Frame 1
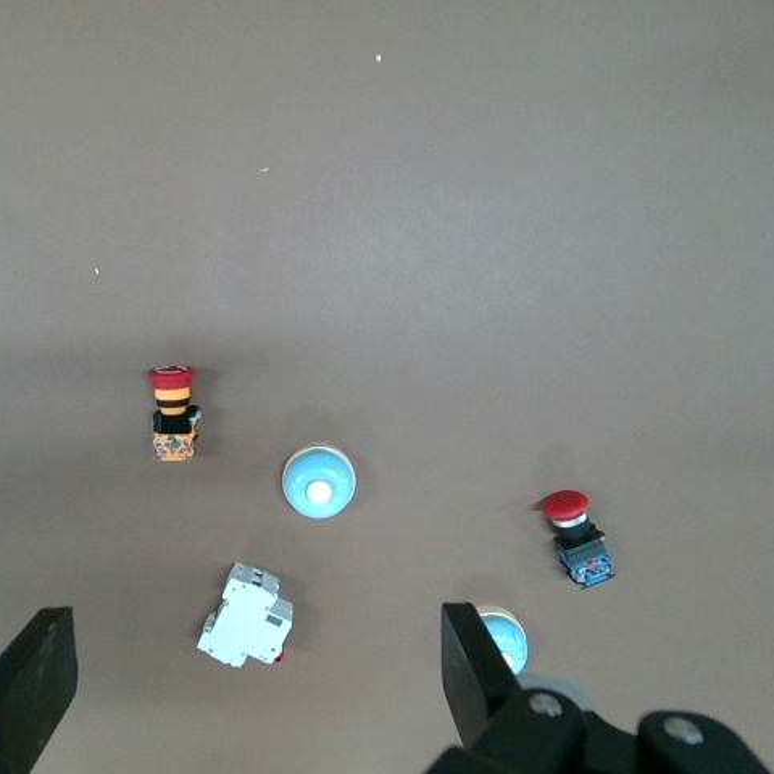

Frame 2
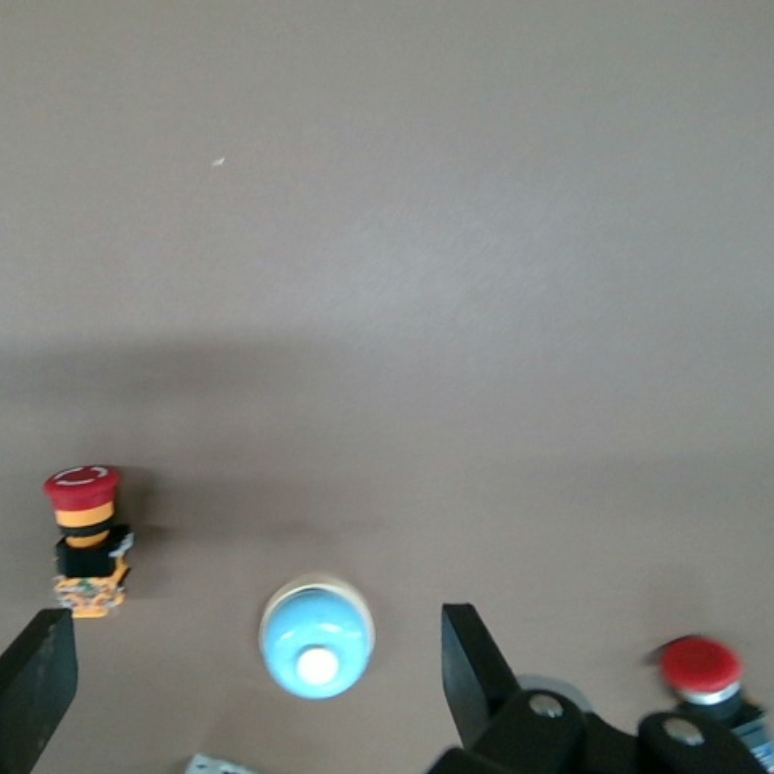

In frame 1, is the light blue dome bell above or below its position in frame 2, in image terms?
Above
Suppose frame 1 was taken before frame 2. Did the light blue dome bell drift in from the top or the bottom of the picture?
The top
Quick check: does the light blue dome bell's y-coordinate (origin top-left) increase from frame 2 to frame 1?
No
